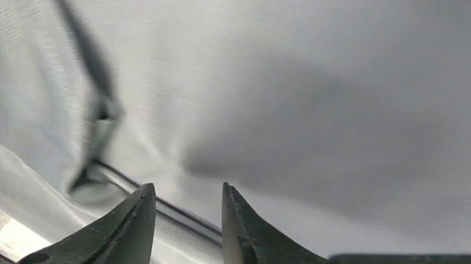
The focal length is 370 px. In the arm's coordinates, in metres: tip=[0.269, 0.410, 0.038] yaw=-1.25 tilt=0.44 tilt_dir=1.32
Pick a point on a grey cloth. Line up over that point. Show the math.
Grey cloth: at (300, 66)
Going straight down, the gripper lands at: (203, 167)
Gap right in the picture ≈ 0.033 m
Gap up in the picture ≈ 0.053 m
Picture right, in the arm's axes = (cos(yaw), sin(yaw)) = (cos(-1.25), sin(-1.25)) = (0.315, -0.949)
Picture up, in the arm's axes = (-sin(yaw), cos(yaw)) = (0.949, 0.315)
Move = gap right · picture right + gap up · picture up = 0.033 · (0.315, -0.949) + 0.053 · (0.949, 0.315) = (0.061, -0.015) m
Target = tip + move = (0.269, 0.410) + (0.061, -0.015) = (0.330, 0.395) m
Distance to move = √(0.061² + (-0.015)²) = 0.063 m
Lined up before moving (within 0.02 m)? 0.063 ≥ 0.02, so no
